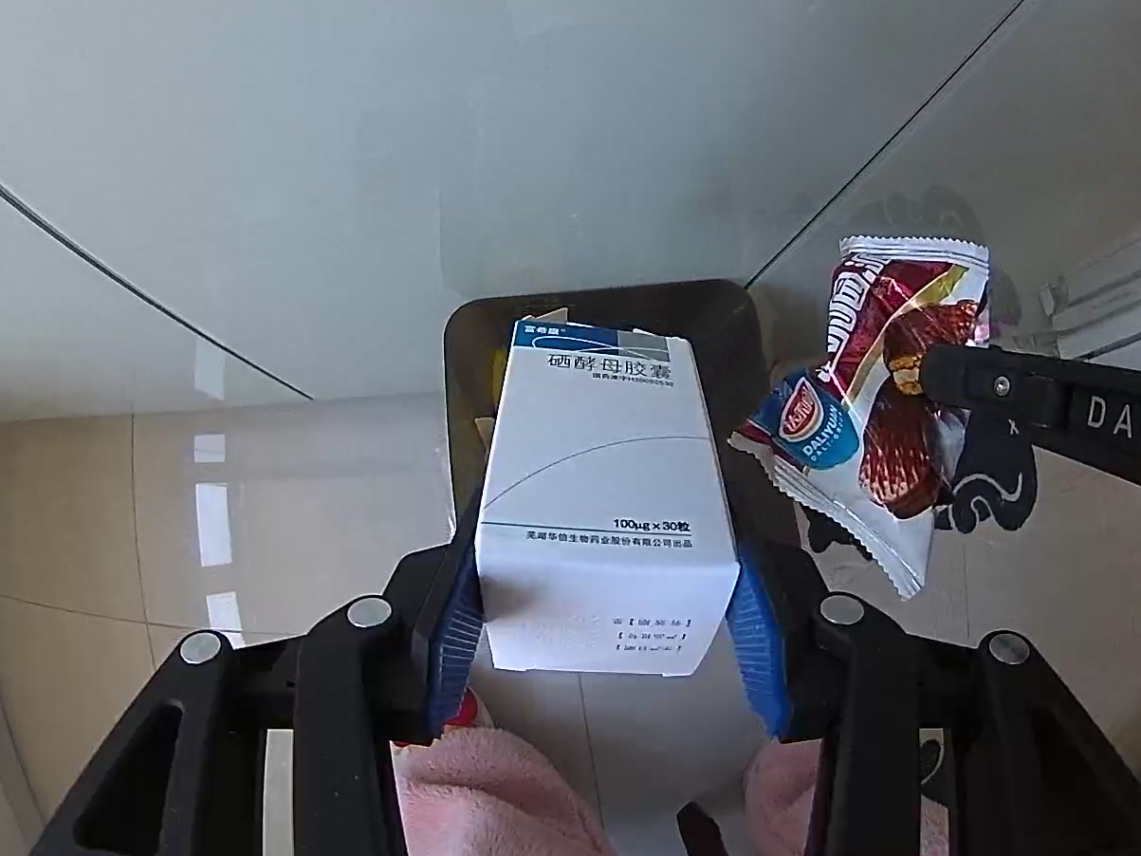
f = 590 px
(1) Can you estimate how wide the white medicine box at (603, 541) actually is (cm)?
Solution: 4.4 centimeters
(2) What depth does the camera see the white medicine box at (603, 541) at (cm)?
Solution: That's 9.2 centimeters.
